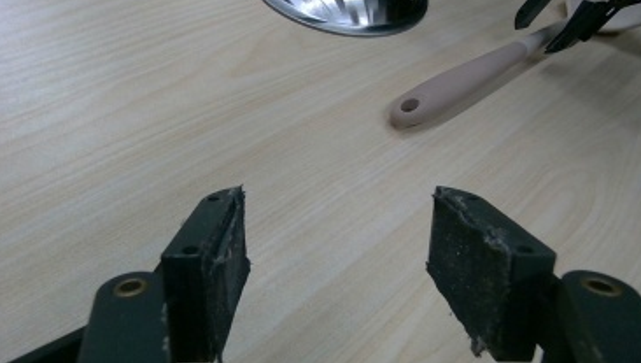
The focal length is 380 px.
i need the depth for the point at (457, 179)
roughly 21.7 centimetres
Looking at this photo, what's the depth of the point at (37, 318)?
roughly 13.5 centimetres
Compute the depth difference, the point at (535, 28) minus the point at (163, 204).
roughly 17.1 centimetres
Checking: how far is the point at (408, 244) from my camera right now?
roughly 18.5 centimetres
